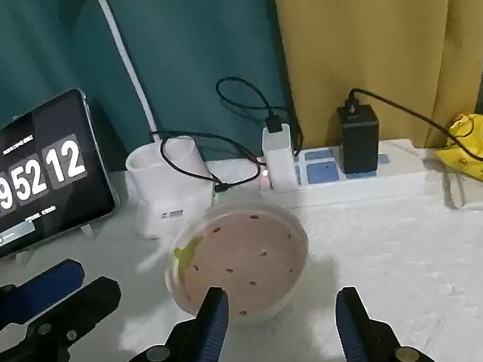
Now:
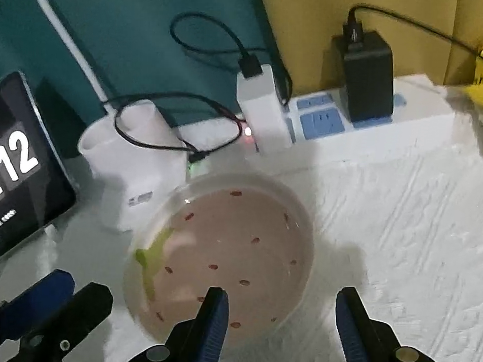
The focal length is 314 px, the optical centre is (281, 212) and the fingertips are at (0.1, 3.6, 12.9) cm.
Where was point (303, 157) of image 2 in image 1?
[305, 197]
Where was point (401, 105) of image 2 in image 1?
[385, 163]
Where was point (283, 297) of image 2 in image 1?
[279, 296]
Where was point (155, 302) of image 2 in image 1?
[185, 287]
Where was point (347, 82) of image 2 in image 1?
[344, 143]
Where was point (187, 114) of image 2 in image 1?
[217, 153]
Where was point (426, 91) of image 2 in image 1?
[407, 153]
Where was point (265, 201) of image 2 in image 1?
[275, 224]
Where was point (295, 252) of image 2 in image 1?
[293, 264]
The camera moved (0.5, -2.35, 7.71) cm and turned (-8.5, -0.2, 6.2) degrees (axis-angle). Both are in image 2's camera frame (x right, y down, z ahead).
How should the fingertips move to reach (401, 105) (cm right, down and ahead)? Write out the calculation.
Match in image 1: (385, 163)
Lens distortion: too large to triangulate
Depth by eye ≈ 25.0 cm
Right of the camera ≈ 10.5 cm
Down from the camera ≈ -9.4 cm
Offset = (right, down, depth) − fingertips = (10.5, -9.4, 25.0) − (0.1, 3.6, 12.9) = (10.4, -13.0, 12.1) cm
Between the fingers? no
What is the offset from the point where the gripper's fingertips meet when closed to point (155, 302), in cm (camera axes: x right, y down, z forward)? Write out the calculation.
Match in image 1: (185, 287)
Lens distortion: large, but it mostly cancels out here
Without the rotation = (185, 287) rotated by (8.5, 0.2, -6.2) degrees = (195, 249)
Shift in y = 249 − 302 = -53 px
Pixels from centre = 249 − 212 = 37 px
Depth = (focal length × move down − pixels from centre × move ahead) ÷ shift = (314 × (-2.35) − 37 × 7.71) ÷ (-53) = (-737.9 − 285.27) ÷ (-53) = -1023.17 ÷ (-53) = 19.3 cm
Right of the camera ≈ -8.5 cm
Down from the camera ≈ 6.0 cm
Offset = (right, down, depth) − fingertips = (-8.5, 6.0, 19.3) − (0.1, 3.6, 12.9) = (-8.6, 2.4, 6.4) cm
Between the fingers? no
